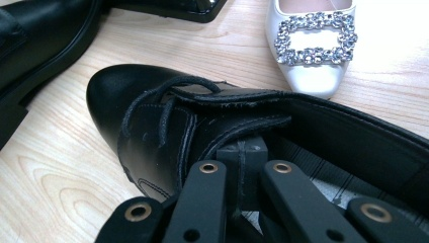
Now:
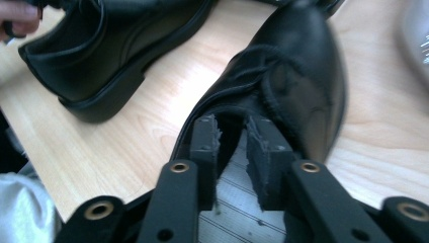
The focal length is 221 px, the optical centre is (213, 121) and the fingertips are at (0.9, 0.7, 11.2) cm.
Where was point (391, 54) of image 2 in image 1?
[261, 55]
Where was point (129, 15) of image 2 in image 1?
out of view
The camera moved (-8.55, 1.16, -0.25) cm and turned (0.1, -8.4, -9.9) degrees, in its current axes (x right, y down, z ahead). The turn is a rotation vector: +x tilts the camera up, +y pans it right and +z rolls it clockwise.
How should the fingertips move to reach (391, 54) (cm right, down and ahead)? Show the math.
Match in image 1: (261, 55)
Lens distortion: small
Corrected for the turn = (261, 55) rotated by (-0.1, 8.4, 9.9) degrees = (307, 65)
Shift in x = 307 - 391 = -84 px
Pixels from centre = 307 - 213 = 94 px
Depth = (focal length * move right - pixels from centre * move ahead) / shift = (221 * (-8.55) - 94 * (-0.25)) / (-84) = (-1889.55 - (-23.5)) / (-84) = -1866.05 / (-84) = 22.2 cm
Right of the camera ≈ 18.0 cm
Down from the camera ≈ -6.9 cm
From the fingertips = (right, down, depth) - fingertips = (18.0, -6.9, 22.2) - (0.9, 0.7, 11.2) = (17.1, -7.6, 11.0) cm
Between the fingers? no
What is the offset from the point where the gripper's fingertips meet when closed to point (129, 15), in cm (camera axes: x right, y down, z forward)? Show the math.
Match in image 1: out of view, so can't triangulate
Depth by eye ≈ 23.5 cm
Right of the camera ≈ -9.1 cm
Down from the camera ≈ -11.3 cm
From the fingertips = (right, down, depth) - fingertips = (-9.1, -11.3, 23.5) - (0.9, 0.7, 11.2) = (-10.0, -12.0, 12.3) cm
Between the fingers? no
